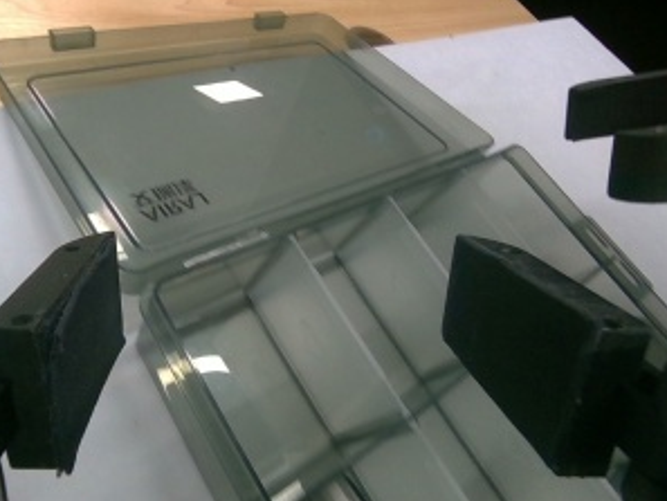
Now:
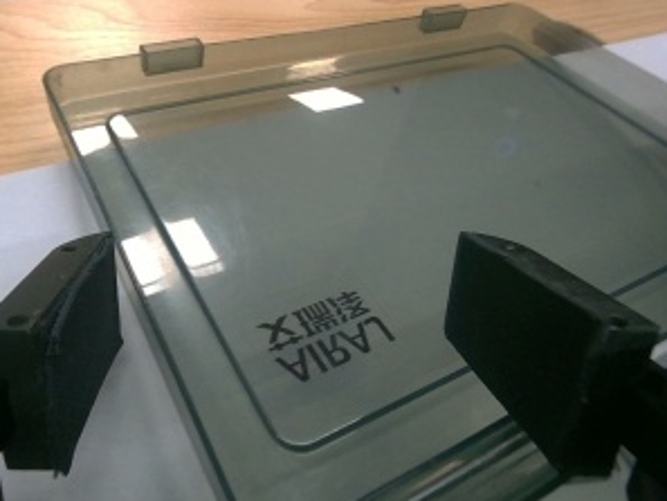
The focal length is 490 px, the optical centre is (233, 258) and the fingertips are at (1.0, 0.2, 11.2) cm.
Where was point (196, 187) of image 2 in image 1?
[92, 127]
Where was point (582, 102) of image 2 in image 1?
[358, 81]
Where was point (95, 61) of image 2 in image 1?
[16, 39]
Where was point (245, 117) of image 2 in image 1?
[126, 83]
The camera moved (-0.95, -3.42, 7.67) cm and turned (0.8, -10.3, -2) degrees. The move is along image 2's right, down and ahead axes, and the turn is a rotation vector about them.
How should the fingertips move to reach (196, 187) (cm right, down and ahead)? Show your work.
Same point in image 1: (92, 127)
Lens distortion: small
With the camera's turn undone = (92, 127) rotated by (-0.8, 10.3, 2) degrees = (188, 135)
Shift in y = 135 - 187 = -52 px
Pixels from centre = 135 - 258 = -123 px
Depth = (focal length × move down - pixels from centre × move ahead) / shift = (490 × (-3.42) - (-123) × 7.67) / (-52) = (-1675.8 - (-943.41)) / (-52) = -732.39 / (-52) = 14.1 cm
Right of the camera = (x - centre x) × depth / focal length = (196 - 233) × 14.1 / 490 = -1.1 cm
Down from the camera = (y - centre y) × depth / focal length = (187 - 258) × 14.1 / 490 = -2.0 cm
Offset = (right, down, depth) - fingertips = (-1.1, -2.0, 14.1) - (1.0, 0.2, 11.2) = (-2.1, -2.2, 2.9) cm
If I closed now, would that point be between the fingertips? no
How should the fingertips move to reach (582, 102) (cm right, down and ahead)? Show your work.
Same point in image 1: (358, 81)
Lens distortion: small
With the camera's turn undone = (358, 81) rotated by (-0.8, 10.3, 2) degrees = (463, 84)
Shift in x = 463 - 582 = -119 px
Pixels from centre = 463 - 233 = 230 px
Depth = (focal length × move right - pixels from centre × move ahead) / shift = (490 × (-0.95) - 230 × 7.67) / (-119) = (-465.5 - 1764.1) / (-119) = -2229.6 / (-119) = 18.7 cm
Right of the camera ≈ 13.5 cm
Down from the camera ≈ -6.1 cm
Offset = (right, down, depth) - fingertips = (13.5, -6.1, 18.7) - (1.0, 0.2, 11.2) = (12.5, -6.3, 7.5) cm
If I closed now, would that point be between the fingertips? no
